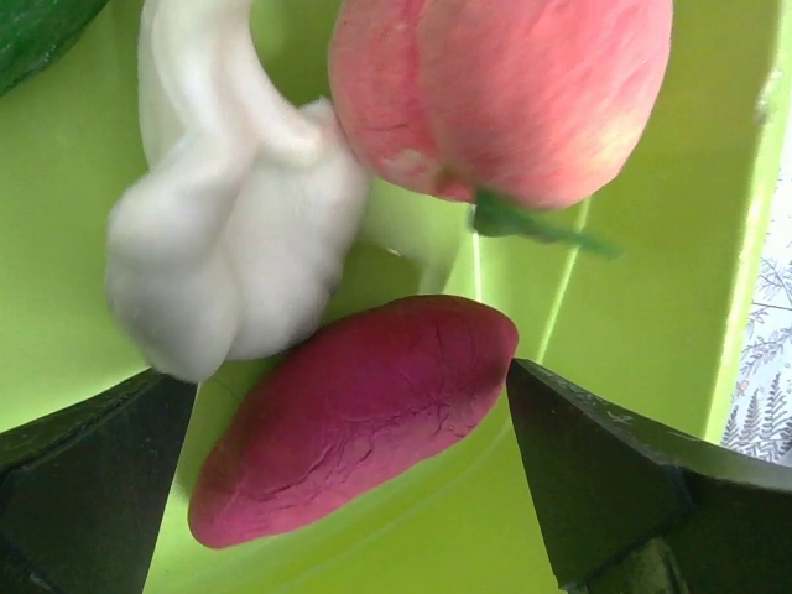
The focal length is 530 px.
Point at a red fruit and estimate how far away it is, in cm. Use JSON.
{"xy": [381, 392], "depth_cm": 13.2}
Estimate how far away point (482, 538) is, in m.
0.188
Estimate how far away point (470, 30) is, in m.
0.086
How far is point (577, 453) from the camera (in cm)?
10.2
